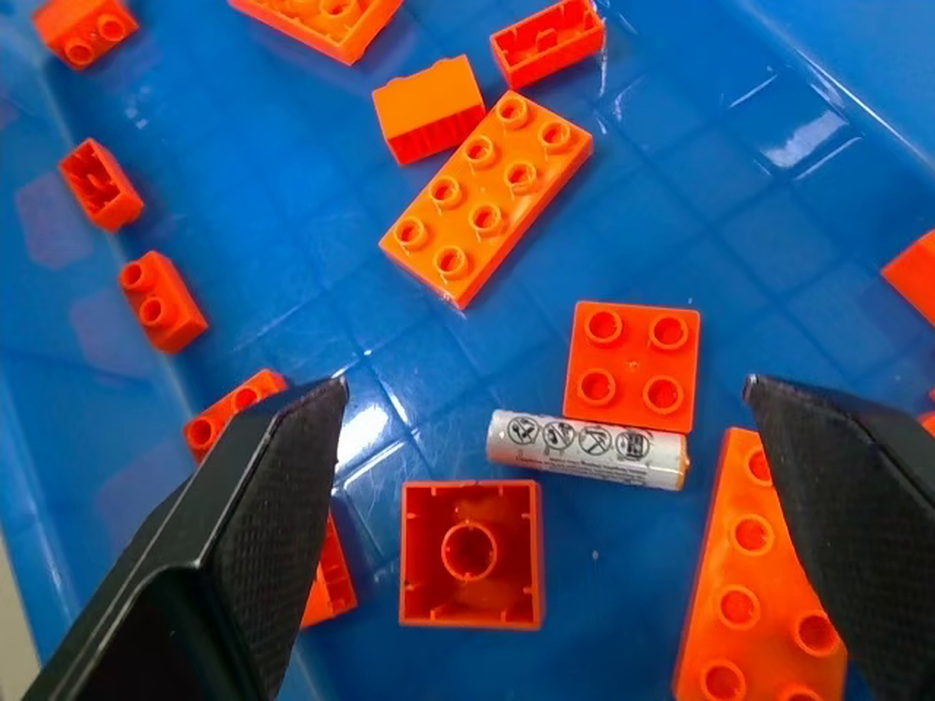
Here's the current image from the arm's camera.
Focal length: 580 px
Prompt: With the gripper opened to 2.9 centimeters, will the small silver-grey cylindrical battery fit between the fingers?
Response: Yes.

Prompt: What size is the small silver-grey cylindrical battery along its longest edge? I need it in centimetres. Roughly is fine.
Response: Around 5 centimeters long.

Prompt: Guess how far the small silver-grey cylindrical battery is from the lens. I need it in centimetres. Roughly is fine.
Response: It's roughly 13 centimeters from the lens.

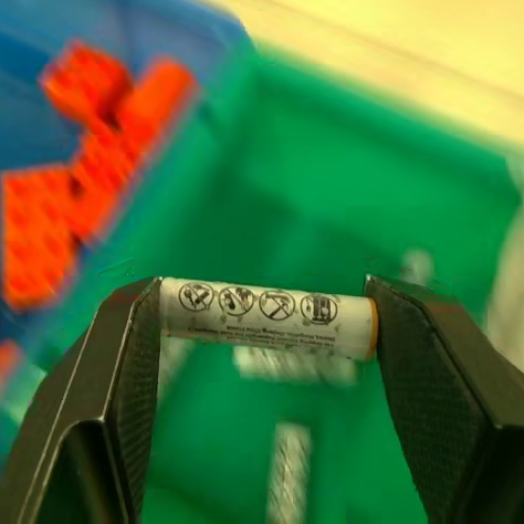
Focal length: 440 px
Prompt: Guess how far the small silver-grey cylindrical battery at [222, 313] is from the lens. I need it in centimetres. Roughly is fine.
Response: It's roughly 10 centimeters from the lens.

